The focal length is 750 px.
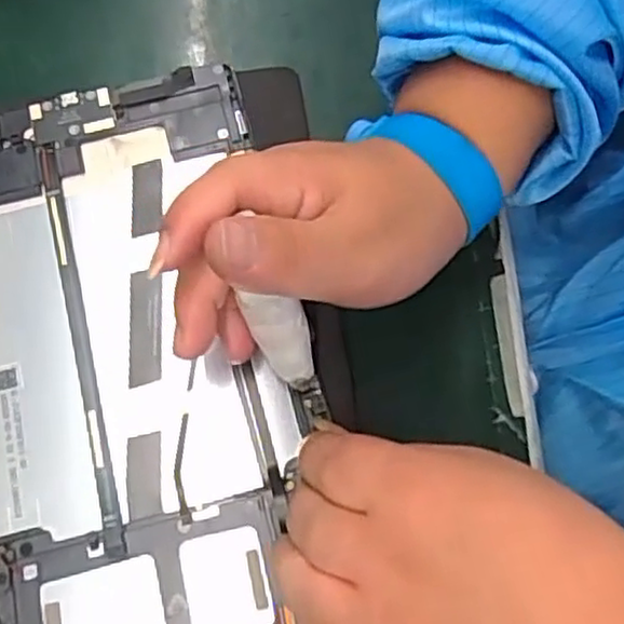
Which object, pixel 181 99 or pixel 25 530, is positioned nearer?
pixel 25 530

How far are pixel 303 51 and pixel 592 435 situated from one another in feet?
0.730

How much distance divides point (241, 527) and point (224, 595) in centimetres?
2.3

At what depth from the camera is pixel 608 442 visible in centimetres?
32.6

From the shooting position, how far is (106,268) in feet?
1.012

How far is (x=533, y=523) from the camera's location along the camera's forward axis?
0.755 feet

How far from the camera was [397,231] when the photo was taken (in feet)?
0.800

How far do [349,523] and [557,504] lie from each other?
0.061 m

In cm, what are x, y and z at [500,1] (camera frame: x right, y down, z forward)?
(6.7, -11.0, 25.7)

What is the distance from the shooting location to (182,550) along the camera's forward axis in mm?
285

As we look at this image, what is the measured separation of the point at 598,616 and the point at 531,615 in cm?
1.7

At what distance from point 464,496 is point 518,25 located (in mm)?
160

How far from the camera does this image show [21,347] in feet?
0.984

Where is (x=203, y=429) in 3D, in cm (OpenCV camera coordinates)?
(-4.2, 4.4, 29.4)

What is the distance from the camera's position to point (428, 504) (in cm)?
23.3

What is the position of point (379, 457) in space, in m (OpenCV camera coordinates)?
(0.020, 0.044, 0.246)

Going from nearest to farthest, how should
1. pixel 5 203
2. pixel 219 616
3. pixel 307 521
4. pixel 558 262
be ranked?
pixel 307 521, pixel 219 616, pixel 5 203, pixel 558 262

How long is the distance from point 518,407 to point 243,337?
0.418ft

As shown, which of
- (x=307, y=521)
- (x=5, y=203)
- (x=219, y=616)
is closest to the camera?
(x=307, y=521)

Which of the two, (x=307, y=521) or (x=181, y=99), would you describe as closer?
(x=307, y=521)

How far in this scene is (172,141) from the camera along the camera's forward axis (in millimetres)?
318

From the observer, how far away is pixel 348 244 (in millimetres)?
234

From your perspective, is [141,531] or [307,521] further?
[141,531]
